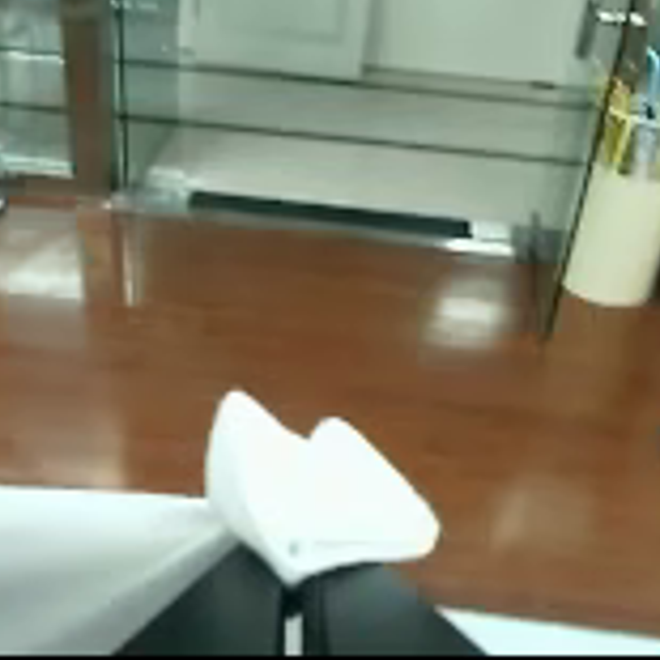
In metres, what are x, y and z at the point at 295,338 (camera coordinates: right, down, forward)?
(-0.044, 0.011, 1.263)

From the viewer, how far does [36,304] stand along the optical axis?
4.203ft

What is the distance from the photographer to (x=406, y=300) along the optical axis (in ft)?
4.473

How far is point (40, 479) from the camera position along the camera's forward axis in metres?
1.009

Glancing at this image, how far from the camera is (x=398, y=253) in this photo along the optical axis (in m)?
1.474

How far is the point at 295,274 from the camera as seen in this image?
4.589 feet

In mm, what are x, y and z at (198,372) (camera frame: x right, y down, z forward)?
(-161, 52, 1185)

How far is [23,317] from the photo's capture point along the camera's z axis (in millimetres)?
1253

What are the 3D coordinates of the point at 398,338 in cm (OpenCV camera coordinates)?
(8.9, 1.1, 128.3)

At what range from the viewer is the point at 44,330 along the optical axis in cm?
123.6

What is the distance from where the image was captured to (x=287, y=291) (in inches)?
53.49

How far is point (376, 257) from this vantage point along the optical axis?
4.771ft
